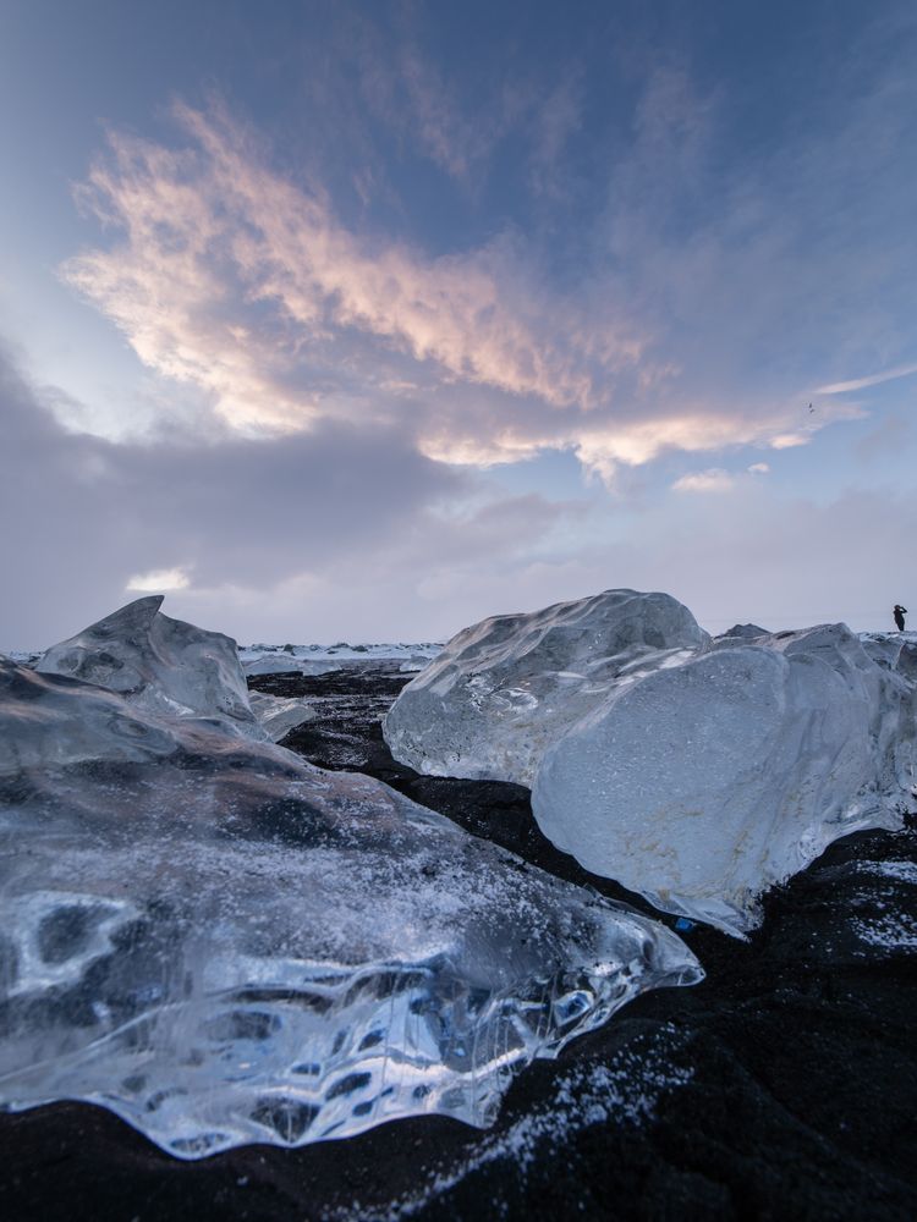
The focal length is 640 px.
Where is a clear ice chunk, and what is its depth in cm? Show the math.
Location: (528, 681)
Endpoints: (391, 752), (685, 607)
Apparent span = √((685 − 391)² + (752 − 607)²) = 328 px
Real span ≈ 100.0 cm
Distance from the camera = focal length × real span ÷ apparent span = 640 × 100.0 ÷ 328 = 195.1 cm
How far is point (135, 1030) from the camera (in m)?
0.86
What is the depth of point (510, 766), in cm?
180.0
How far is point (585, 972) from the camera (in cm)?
97.9
